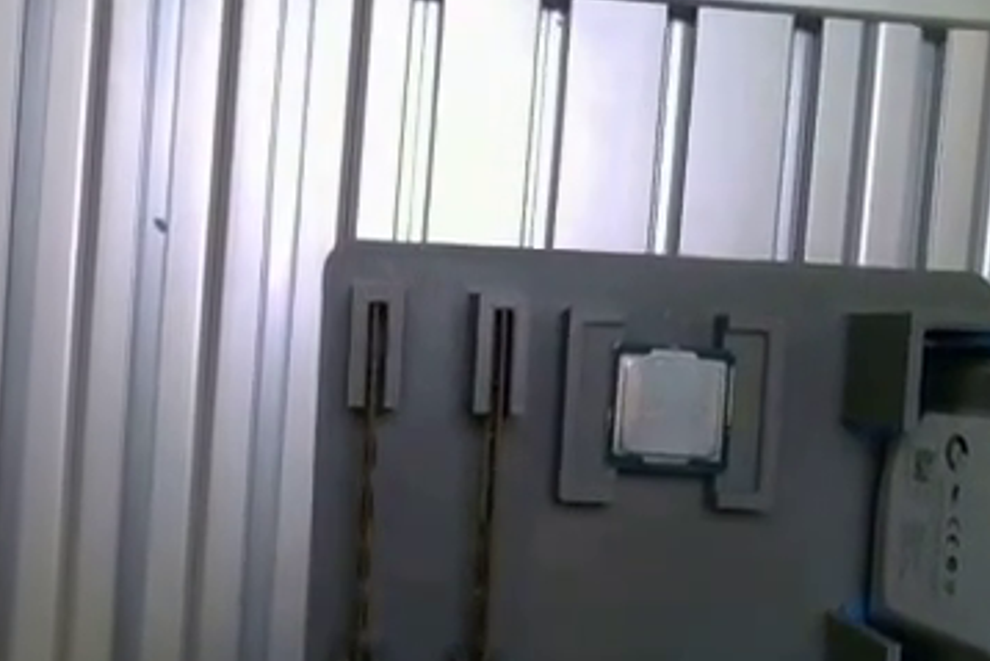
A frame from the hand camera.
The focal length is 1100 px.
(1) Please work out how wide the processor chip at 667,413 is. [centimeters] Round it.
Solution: 3 centimeters
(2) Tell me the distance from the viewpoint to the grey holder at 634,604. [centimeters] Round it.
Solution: 33 centimeters
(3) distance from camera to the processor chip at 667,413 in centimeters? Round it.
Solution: 32 centimeters
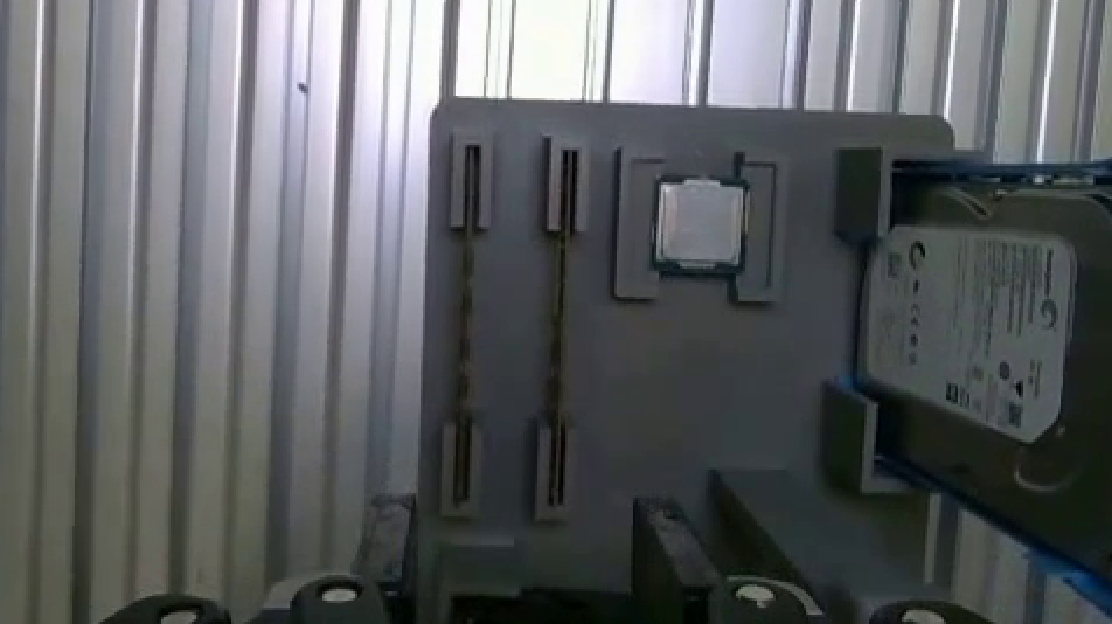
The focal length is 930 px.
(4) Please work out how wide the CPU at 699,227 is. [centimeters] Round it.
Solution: 3 centimeters
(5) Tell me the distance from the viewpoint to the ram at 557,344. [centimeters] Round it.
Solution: 36 centimeters
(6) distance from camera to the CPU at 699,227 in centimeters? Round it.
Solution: 35 centimeters
